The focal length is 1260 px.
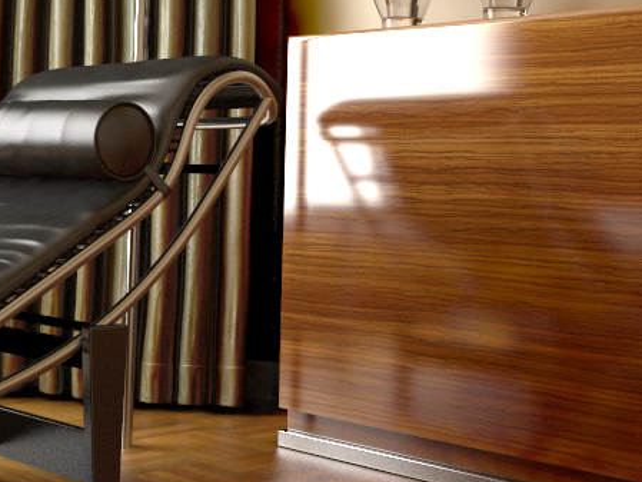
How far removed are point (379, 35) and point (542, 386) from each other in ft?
2.54

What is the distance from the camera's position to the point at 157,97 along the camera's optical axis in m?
2.14

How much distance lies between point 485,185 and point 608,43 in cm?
36

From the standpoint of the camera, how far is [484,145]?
242cm

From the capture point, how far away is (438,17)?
3.04 metres

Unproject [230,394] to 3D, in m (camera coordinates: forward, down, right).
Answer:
(3.15, 0.37, -0.22)

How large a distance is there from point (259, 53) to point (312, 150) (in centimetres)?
76

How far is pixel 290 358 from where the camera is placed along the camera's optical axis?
9.10 ft

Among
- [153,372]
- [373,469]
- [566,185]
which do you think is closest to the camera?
[566,185]

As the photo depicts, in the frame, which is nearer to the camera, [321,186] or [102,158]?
[102,158]

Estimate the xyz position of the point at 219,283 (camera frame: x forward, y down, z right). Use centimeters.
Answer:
(323, 11, -26)

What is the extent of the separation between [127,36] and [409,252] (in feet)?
3.50

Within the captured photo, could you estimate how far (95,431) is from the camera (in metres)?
1.98

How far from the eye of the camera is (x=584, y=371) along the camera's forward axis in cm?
229

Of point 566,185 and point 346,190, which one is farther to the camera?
point 346,190

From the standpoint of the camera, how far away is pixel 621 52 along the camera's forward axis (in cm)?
222

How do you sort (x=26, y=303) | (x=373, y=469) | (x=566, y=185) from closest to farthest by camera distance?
(x=26, y=303), (x=566, y=185), (x=373, y=469)

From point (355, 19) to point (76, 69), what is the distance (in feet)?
3.26

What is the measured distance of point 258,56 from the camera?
3.40 metres

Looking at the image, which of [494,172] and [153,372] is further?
[153,372]

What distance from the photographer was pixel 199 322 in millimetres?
3153

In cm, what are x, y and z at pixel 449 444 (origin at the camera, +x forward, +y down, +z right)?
(252, 39, 25)

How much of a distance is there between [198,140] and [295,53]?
1.66 ft
